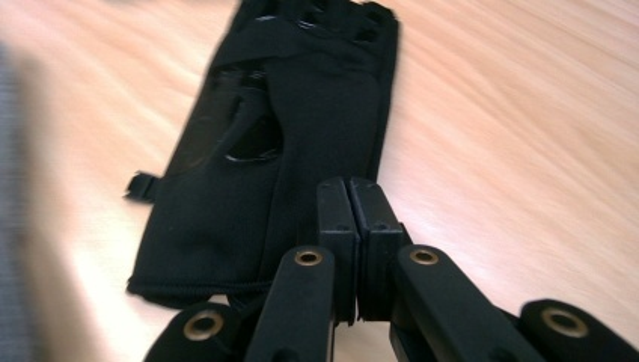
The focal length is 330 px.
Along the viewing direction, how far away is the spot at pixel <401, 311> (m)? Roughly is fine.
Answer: 0.07 m
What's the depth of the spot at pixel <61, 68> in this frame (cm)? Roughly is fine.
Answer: 17 cm
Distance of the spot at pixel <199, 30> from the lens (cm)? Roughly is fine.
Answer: 19 cm
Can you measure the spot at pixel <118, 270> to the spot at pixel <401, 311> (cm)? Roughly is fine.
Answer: 12 cm
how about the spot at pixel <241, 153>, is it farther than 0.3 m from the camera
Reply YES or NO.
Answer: NO
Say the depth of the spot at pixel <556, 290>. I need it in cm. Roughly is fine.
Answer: 14 cm
